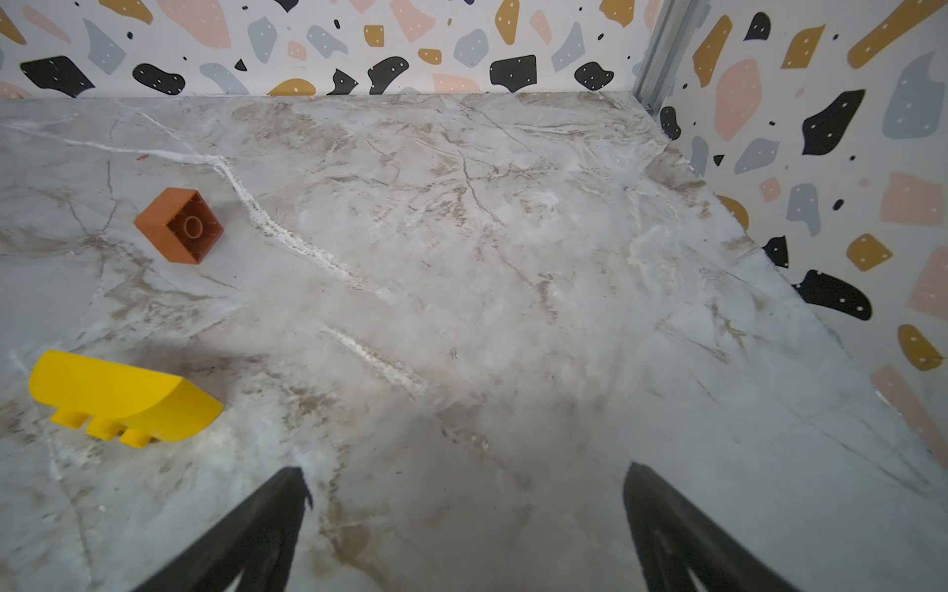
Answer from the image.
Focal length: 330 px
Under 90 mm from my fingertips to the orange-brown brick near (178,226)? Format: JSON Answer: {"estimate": false}
